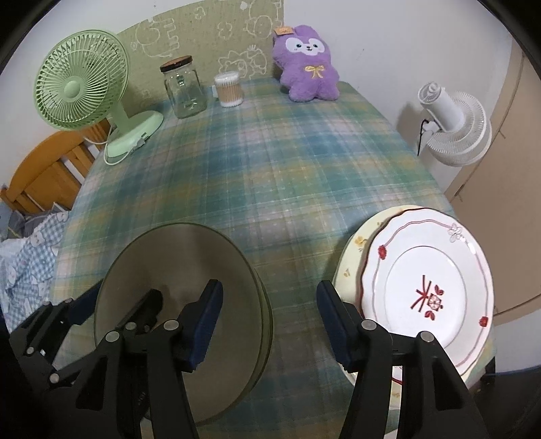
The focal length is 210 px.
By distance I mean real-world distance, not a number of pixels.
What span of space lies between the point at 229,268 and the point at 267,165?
0.681ft

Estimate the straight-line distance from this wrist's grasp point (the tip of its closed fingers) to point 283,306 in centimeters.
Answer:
7.6

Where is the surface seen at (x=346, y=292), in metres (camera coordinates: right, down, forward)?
(0.062, 0.049, 0.155)

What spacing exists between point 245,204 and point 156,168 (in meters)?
0.193

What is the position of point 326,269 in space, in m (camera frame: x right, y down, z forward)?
(0.060, 0.040, 0.209)

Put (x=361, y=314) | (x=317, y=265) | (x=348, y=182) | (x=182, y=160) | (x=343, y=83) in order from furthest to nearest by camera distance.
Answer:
(x=343, y=83) > (x=182, y=160) > (x=348, y=182) > (x=317, y=265) > (x=361, y=314)

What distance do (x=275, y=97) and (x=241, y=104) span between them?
0.080 meters

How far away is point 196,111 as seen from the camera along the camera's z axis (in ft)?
1.283

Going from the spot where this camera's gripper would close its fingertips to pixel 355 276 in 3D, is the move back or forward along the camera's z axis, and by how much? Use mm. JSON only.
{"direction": "forward", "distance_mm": 31}

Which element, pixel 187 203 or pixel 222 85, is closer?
pixel 187 203

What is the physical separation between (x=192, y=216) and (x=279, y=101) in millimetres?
326

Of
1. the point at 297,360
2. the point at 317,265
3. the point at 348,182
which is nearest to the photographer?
the point at 297,360

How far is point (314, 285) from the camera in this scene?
0.663 ft

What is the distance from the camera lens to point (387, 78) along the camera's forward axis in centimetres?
44.7

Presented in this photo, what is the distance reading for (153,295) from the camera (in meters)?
0.129

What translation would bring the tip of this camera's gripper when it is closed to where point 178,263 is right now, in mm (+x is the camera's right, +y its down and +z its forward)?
(-66, -14, 10)

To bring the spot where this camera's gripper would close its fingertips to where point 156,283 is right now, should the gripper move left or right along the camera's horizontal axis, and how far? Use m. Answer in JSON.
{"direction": "left", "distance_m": 0.087}

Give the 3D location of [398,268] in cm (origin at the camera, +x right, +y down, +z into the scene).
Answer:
(12.5, 3.6, 17.2)

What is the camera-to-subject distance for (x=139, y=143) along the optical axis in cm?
35.4

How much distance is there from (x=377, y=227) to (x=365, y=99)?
412 mm

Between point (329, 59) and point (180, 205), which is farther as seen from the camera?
point (329, 59)

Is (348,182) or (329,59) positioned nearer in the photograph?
(348,182)

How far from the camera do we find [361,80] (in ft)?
1.528

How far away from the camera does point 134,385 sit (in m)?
0.055

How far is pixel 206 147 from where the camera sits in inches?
12.86

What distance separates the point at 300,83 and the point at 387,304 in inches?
16.80

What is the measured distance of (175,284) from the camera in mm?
143
